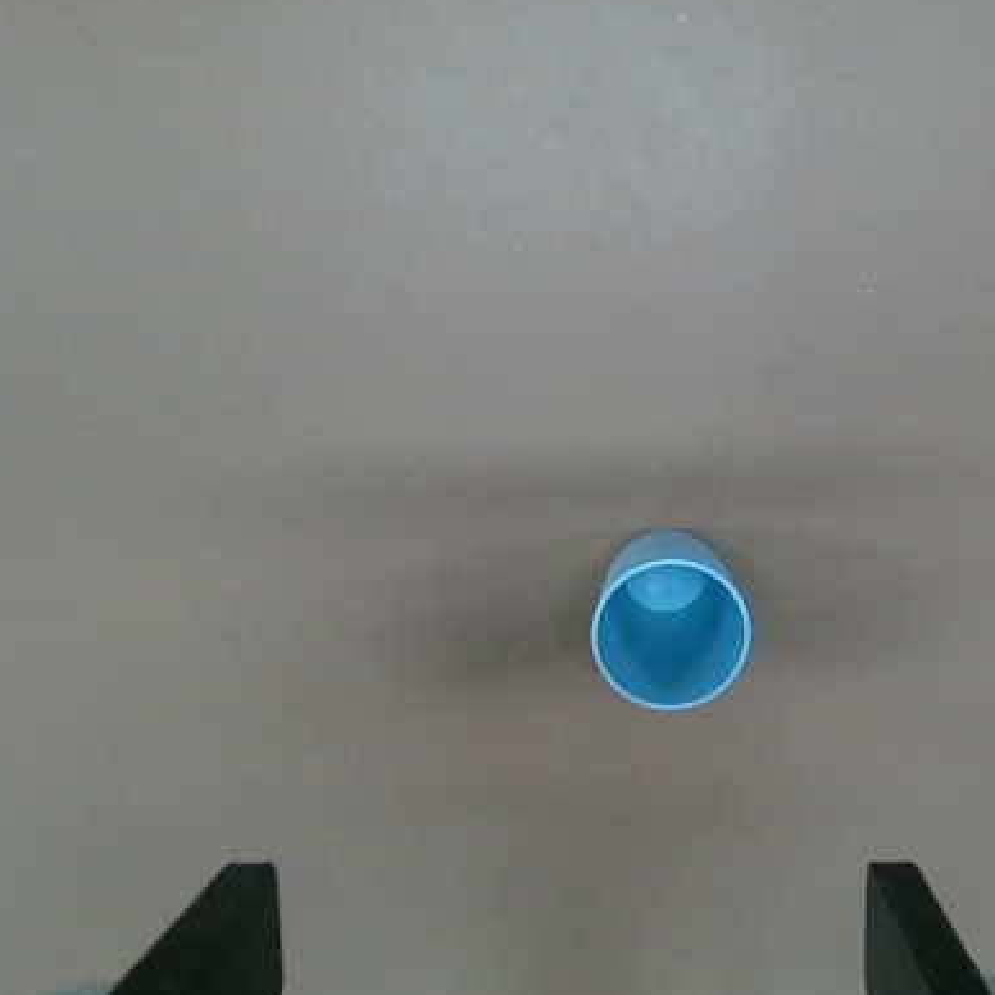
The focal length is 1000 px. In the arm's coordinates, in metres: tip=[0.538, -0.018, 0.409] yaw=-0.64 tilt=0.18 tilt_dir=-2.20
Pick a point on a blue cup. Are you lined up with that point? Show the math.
Blue cup: pixel (673, 619)
Going straight down, the gripper lands at: (617, 424)
Offset right in the picture ≈ 0.029 m
Offset up in the picture ≈ -0.113 m
Picture right, in the arm's axes = (cos(yaw), sin(yaw)) = (cos(-0.64), sin(-0.64)) = (0.802, -0.597)
Picture up, in the arm's axes = (-sin(yaw), cos(yaw)) = (0.597, 0.802)
Move = offset right * picture right + offset up * picture up = 0.029 * (0.802, -0.597) + (-0.113) * (0.597, 0.802) = (-0.044, -0.108) m
New position = tip + move = (0.538, -0.018) + (-0.044, -0.108) = (0.494, -0.126) m
Distance to move = sqrt((-0.044)^2 + (-0.108)^2) = 0.117 m
Lined up (within 0.02 m)? 0.117 >= 0.02, so no
